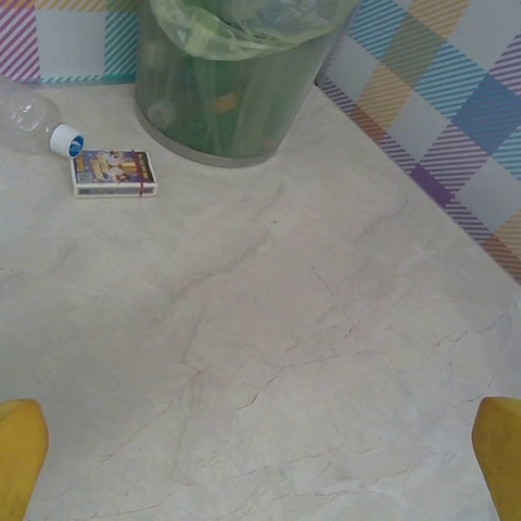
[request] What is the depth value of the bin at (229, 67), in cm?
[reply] That's 44.0 centimeters.
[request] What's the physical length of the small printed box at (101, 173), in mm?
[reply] I'd put the small printed box at (101, 173) at 85 millimeters.
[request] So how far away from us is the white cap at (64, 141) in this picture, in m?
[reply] It's about 0.437 meters away.
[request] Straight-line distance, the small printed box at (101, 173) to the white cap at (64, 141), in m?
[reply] Close to 0.047 meters.
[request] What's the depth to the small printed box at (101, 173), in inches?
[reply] The camera is 18.0 inches from the small printed box at (101, 173).
